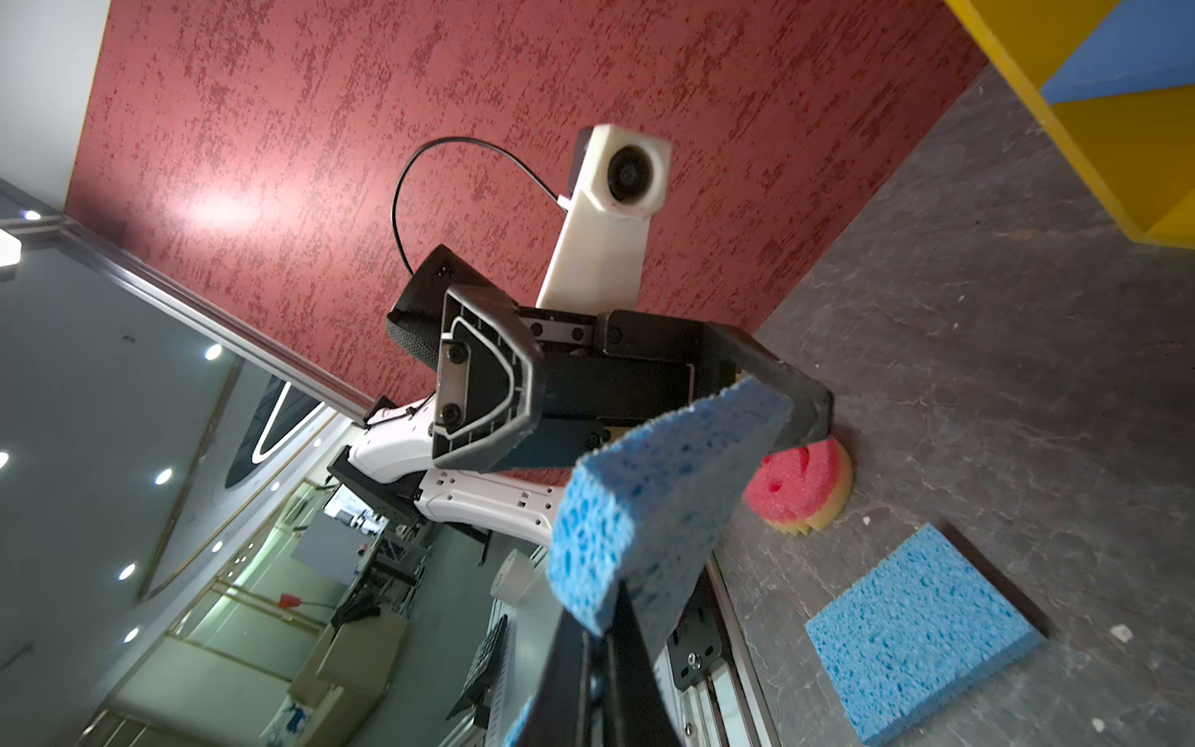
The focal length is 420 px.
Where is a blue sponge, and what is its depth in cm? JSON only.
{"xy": [923, 629], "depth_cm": 26.6}
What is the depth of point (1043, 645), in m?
0.23
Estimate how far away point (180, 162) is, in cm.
59.8
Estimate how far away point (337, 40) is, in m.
0.55
